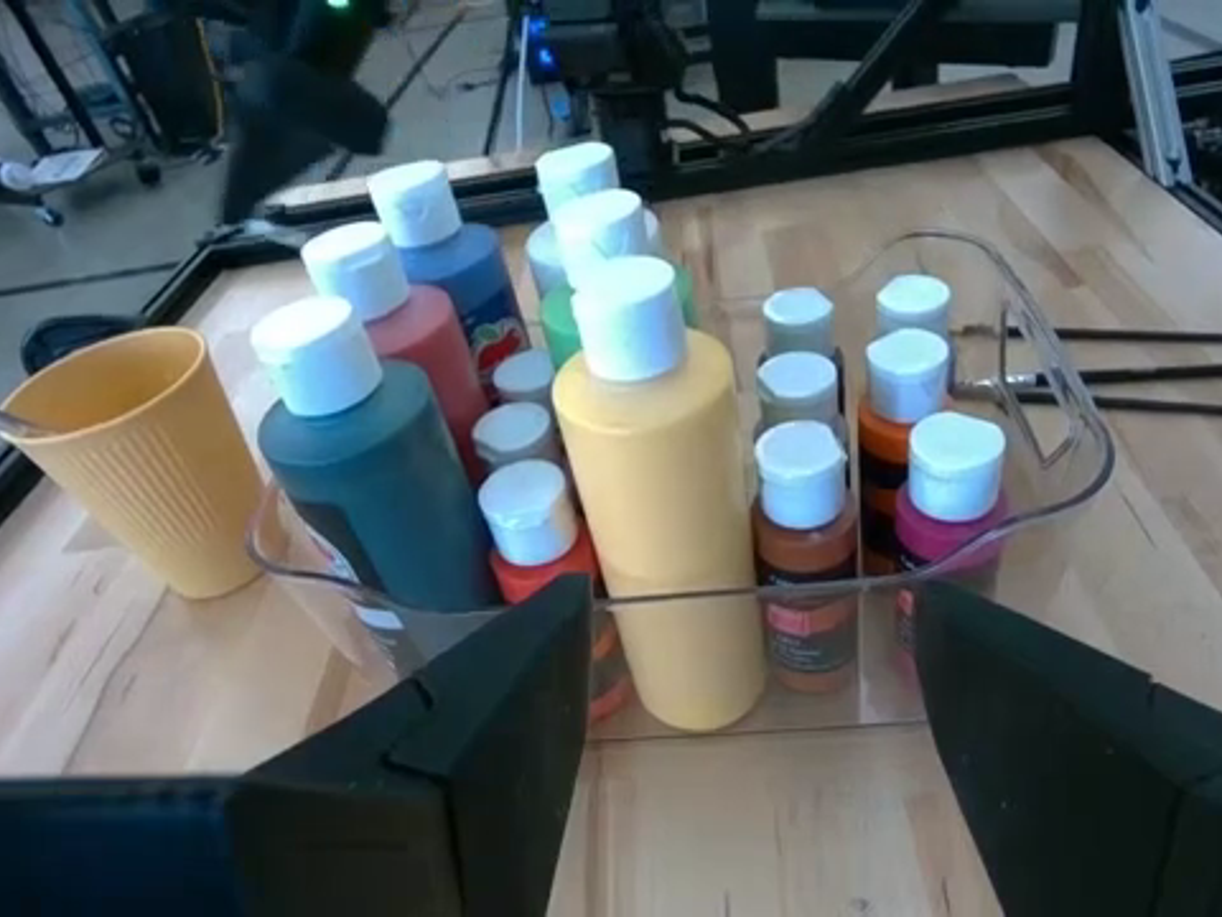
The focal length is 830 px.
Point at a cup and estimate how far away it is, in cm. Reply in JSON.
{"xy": [148, 459], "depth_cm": 33.2}
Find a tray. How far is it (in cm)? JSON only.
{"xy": [996, 347], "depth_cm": 44.6}
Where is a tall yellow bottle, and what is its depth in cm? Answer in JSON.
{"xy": [647, 403], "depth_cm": 20.7}
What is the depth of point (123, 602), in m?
0.39
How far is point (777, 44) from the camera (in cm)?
86.9
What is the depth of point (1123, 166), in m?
0.59
